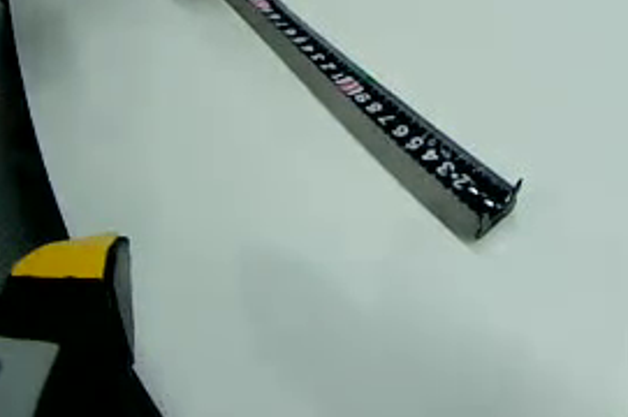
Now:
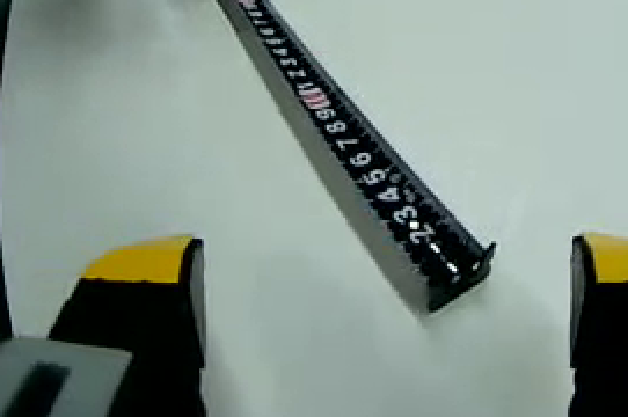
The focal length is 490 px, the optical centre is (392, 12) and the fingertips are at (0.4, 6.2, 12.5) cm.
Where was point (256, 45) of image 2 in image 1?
[282, 44]
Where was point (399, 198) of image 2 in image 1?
[438, 157]
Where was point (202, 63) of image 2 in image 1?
[226, 63]
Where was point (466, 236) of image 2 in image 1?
[496, 178]
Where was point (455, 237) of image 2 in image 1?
[488, 180]
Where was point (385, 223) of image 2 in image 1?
[432, 176]
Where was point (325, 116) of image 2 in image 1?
[363, 100]
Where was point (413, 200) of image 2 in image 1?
[450, 157]
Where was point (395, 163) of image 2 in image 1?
[429, 130]
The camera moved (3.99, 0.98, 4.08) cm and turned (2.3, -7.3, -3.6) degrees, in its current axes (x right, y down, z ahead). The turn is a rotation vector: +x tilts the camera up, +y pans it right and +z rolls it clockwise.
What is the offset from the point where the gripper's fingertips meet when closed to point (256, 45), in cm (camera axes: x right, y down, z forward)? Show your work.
Same point in image 1: (282, 44)
Lens distortion: small
Corrected for the turn = (282, 44) rotated by (-2.3, 7.3, 3.6) degrees = (343, 58)
Shift in x = 343 - 256 = 87 px
Pixels from centre = 343 - 392 = -49 px
Depth = (focal length * move right - pixels from centre * move ahead) / shift = (490 * 3.99 - (-49) * 4.08) / 87 = (1955.1 - (-199.92)) / 87 = 2155.02 / 87 = 24.8 cm
Right of the camera ~ -7.1 cm
Down from the camera ~ 1.7 cm
From the fingertips = (right, down, depth) - fingertips = (-7.1, 1.7, 24.8) - (0.4, 6.2, 12.5) = (-7.5, -4.5, 12.3) cm
Is that point where the fingertips would close? no
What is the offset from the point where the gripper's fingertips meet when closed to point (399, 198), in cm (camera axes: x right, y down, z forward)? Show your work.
Same point in image 1: (438, 157)
Lens distortion: small
Corrected for the turn = (438, 157) rotated by (-2.3, 7.3, 3.6) degrees = (493, 186)
Shift in x = 493 - 399 = 94 px
Pixels from centre = 493 - 392 = 101 px
Depth = (focal length * move right - pixels from centre * move ahead) / shift = (490 * 3.99 - 101 * 4.08) / 94 = (1955.1 - 412.08) / 94 = 1543.02 / 94 = 16.4 cm
Right of the camera ~ 0.2 cm
Down from the camera ~ 6.6 cm
From the fingertips = (right, down, depth) - fingertips = (0.2, 6.6, 16.4) - (0.4, 6.2, 12.5) = (-0.2, 0.4, 3.9) cm
Is that point where the fingertips would close? no
